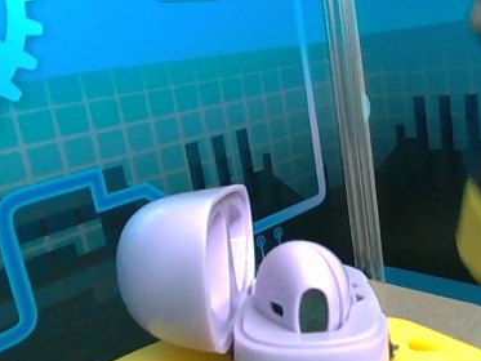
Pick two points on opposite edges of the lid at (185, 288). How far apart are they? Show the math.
Physical span ≈ 2.0 cm
Opposite edges: (185, 194), (185, 346)
Span in pixels = 346 - 194 = 152 px
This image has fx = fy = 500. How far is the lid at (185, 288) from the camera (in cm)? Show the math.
Distance from the camera = focal length * physical span / span in pixels = 500 * 2.0 / 152 = 6.6 cm
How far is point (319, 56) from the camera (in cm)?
82.5
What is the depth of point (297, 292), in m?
0.061
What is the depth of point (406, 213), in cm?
86.0
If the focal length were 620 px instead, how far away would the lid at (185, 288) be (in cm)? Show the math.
Distance from the camera = focal length * physical span / span in pixels = 620 * 2.0 / 152 = 8.2 cm
